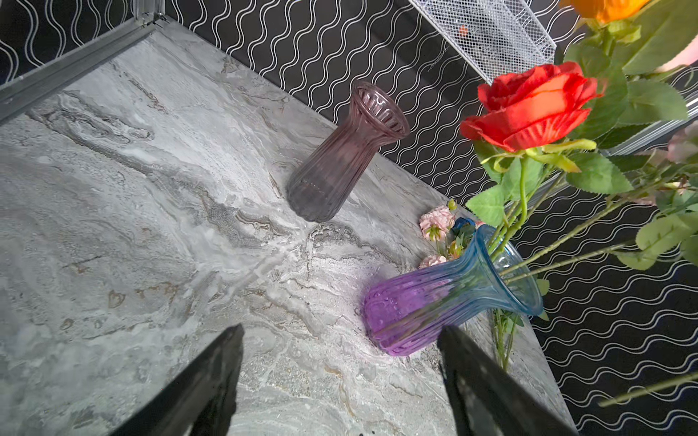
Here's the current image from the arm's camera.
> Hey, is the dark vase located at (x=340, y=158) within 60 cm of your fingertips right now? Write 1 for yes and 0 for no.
1
